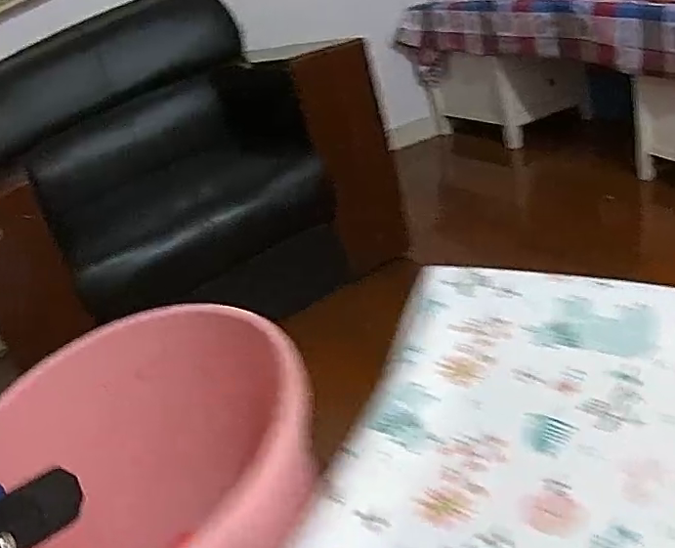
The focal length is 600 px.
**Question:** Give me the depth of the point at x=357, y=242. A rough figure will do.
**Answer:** roughly 1338 millimeters

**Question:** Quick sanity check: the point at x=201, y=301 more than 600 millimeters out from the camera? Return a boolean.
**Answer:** true

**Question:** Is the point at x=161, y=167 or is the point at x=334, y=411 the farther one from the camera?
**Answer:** the point at x=161, y=167

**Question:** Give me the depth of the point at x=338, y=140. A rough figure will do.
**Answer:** roughly 1226 millimeters

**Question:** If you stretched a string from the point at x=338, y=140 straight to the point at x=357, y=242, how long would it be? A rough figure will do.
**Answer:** roughly 241 millimeters

